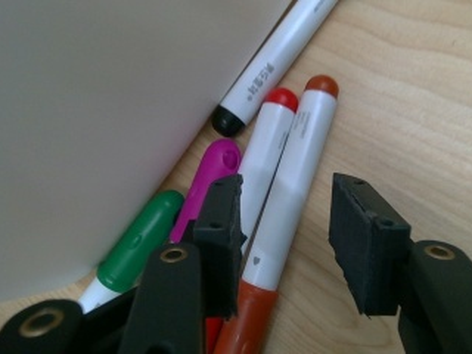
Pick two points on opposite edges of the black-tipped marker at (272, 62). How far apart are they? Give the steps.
True size ≈ 1.4 cm
Edge pixels: (258, 52), (284, 71)
Size in pixels = √((284 − 258)² + (71 − 52)²) = 32 px
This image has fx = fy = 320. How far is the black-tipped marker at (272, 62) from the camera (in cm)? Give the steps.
Distance from the camera = focal length × true size ÷ size in pixels = 320 × 1.4 ÷ 32 = 14.0 cm
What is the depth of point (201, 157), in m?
0.148
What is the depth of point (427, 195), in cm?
12.7
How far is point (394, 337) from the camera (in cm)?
12.0
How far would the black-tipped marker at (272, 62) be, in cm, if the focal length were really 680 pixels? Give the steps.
Distance from the camera = focal length × true size ÷ size in pixels = 680 × 1.4 ÷ 32 = 29.7 cm
